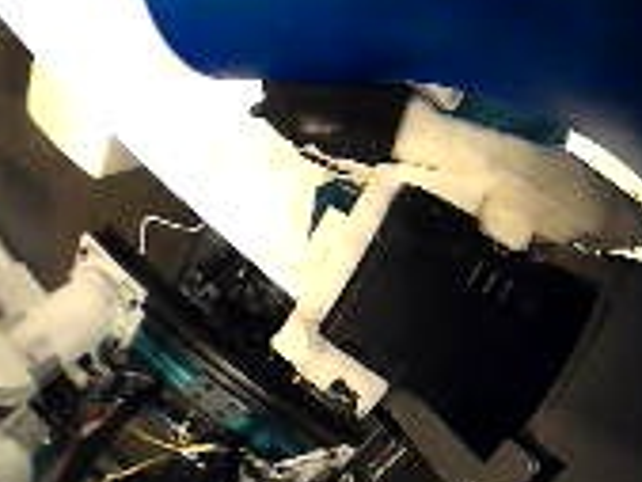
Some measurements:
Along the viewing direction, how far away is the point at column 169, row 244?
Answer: ~45.2 in
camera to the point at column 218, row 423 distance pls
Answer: ~16.6 in
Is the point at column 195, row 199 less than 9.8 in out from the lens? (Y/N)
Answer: N
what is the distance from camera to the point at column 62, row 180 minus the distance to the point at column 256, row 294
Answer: ~15.9 in
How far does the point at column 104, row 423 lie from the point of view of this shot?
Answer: ~10.8 in
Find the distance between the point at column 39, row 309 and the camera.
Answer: ~9.7 in
